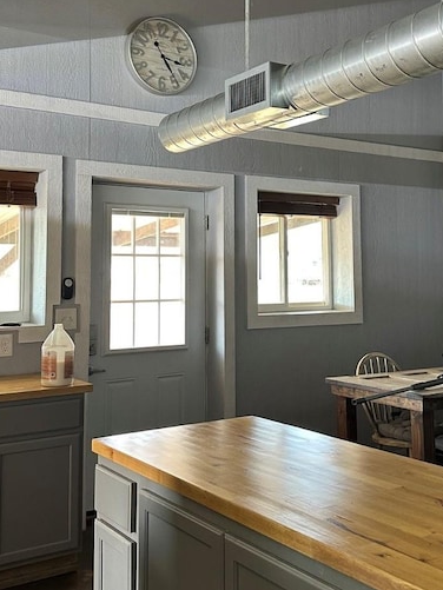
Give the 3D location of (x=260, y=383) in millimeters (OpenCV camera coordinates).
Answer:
(275, 602, 4993)

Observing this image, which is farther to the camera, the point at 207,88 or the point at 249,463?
the point at 207,88

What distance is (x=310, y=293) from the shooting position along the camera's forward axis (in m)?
5.42

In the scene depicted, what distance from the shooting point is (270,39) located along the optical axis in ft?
16.6

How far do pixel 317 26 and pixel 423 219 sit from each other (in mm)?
1821

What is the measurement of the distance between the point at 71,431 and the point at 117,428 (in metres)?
0.82

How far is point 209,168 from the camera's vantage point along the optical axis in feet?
15.6

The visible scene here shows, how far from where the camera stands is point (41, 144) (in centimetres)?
408

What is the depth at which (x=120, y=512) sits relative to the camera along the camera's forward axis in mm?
2390

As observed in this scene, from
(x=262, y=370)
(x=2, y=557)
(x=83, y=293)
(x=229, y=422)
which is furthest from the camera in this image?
(x=262, y=370)

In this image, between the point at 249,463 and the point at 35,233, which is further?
the point at 35,233

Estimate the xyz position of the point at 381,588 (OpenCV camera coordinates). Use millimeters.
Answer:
(305, 554, 1408)

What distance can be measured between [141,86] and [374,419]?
2.56 m

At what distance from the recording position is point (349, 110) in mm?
5478

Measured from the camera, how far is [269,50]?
5053mm

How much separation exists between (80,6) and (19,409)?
7.81ft

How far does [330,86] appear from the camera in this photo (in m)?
2.82

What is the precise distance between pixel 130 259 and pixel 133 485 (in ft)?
7.97

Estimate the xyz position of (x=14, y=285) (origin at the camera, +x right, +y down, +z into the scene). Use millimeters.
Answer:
(-1196, -61, 4180)

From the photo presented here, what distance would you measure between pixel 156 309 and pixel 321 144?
1.81 metres

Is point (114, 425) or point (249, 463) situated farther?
point (114, 425)

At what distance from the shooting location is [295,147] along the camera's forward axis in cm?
516

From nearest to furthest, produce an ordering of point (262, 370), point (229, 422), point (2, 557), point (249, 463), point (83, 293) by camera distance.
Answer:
1. point (249, 463)
2. point (229, 422)
3. point (2, 557)
4. point (83, 293)
5. point (262, 370)
